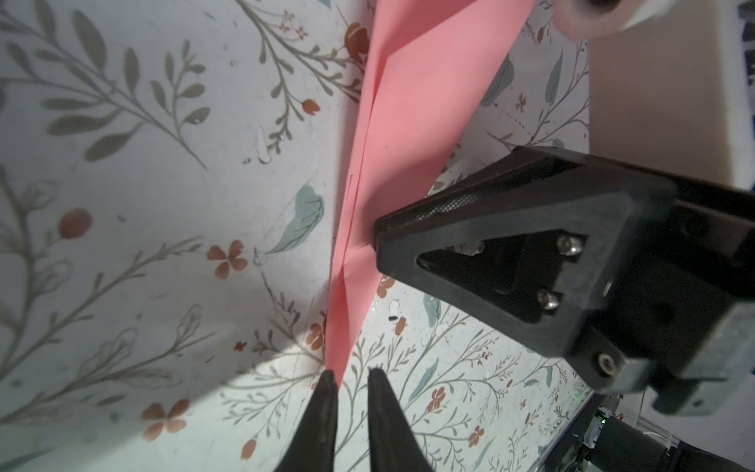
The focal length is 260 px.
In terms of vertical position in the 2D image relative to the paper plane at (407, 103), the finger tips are further down.
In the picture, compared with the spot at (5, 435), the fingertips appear higher.
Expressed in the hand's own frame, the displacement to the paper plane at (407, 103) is 24 mm right, 84 mm up and 62 mm forward.
